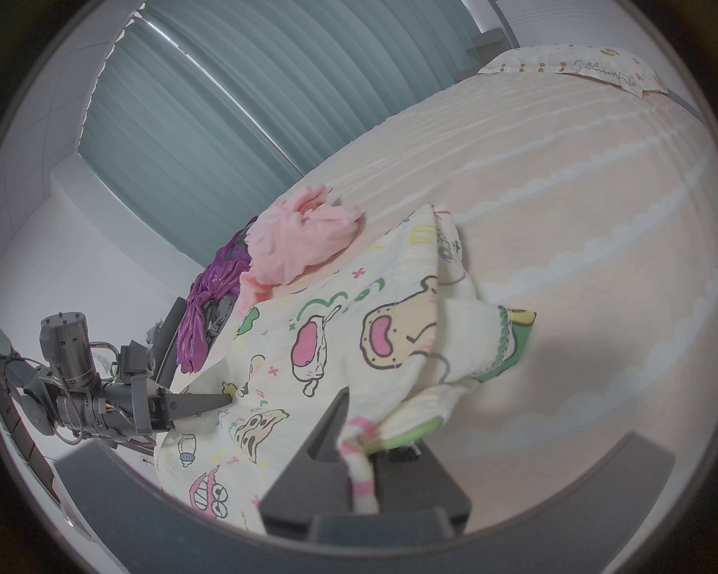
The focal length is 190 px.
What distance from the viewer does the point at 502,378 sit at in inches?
2.96

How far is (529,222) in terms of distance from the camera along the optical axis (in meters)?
0.11

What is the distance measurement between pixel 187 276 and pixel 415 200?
254.6cm

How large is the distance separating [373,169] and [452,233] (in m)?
0.31

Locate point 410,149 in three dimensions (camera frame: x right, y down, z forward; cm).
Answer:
(10.1, -26.7, 31.9)

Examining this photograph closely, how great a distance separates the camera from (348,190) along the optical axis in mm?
368

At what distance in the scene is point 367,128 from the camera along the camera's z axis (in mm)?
1064

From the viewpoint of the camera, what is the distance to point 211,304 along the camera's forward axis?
39.4 centimetres

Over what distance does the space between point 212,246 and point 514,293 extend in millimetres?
2324

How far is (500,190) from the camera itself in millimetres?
138

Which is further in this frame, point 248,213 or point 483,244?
point 248,213

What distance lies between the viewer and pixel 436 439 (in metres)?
0.08

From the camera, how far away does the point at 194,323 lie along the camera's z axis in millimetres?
350

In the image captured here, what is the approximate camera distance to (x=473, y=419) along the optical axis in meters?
0.07

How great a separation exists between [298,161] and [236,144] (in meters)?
0.48

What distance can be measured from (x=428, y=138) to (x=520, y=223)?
311 millimetres

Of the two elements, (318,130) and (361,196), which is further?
(318,130)

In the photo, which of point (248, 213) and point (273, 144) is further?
point (248, 213)

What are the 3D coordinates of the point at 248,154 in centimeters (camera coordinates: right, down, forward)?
(-80.3, -96.8, 111.3)

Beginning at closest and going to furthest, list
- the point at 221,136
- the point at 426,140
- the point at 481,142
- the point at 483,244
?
the point at 483,244, the point at 481,142, the point at 426,140, the point at 221,136

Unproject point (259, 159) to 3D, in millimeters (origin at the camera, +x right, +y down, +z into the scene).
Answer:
(-724, -936, 1154)

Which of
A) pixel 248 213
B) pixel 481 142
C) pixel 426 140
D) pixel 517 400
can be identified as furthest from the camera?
pixel 248 213

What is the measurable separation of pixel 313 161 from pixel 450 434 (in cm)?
155.0
